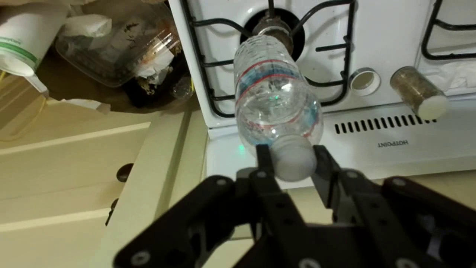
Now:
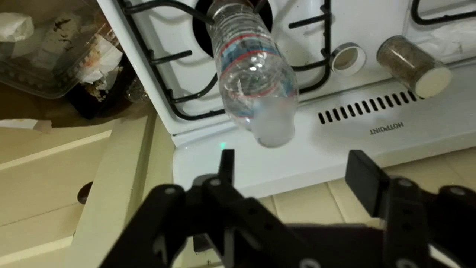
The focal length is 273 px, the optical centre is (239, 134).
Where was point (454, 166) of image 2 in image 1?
[449, 184]
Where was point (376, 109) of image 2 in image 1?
[386, 127]
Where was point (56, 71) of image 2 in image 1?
[117, 64]
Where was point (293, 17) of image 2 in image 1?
[321, 41]
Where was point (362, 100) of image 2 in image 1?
[374, 117]
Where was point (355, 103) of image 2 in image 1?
[368, 120]
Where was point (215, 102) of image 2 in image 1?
hidden
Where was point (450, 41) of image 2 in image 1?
[456, 76]
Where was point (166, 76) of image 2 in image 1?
[212, 78]
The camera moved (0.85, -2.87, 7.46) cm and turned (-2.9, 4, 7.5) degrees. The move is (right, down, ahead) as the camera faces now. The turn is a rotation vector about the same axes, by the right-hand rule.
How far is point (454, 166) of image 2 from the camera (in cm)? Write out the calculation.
In image 1: (449, 184)
Lens distortion: small
Corrected for the turn = (449, 184) rotated by (2.9, -4, -7.5) degrees = (423, 143)
Parallax in x = 423 - 454 = -31 px
Pixels from centre = 423 - 239 = 184 px
Depth = (focal length * move right - pixels from centre * move ahead) / parallax = (273 * 0.85 - 184 * 7.46) / (-31) = (232.05 - 1372.64) / (-31) = -1140.59 / (-31) = 36.8 cm
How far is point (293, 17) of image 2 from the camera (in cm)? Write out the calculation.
In image 1: (321, 41)
Lens distortion: small
Corrected for the turn = (321, 41) rotated by (2.9, -4, -7.5) degrees = (288, 18)
Parallax in x = 288 - 293 = -5 px, too small to triangulate
Depth by eye ~ 34.7 cm
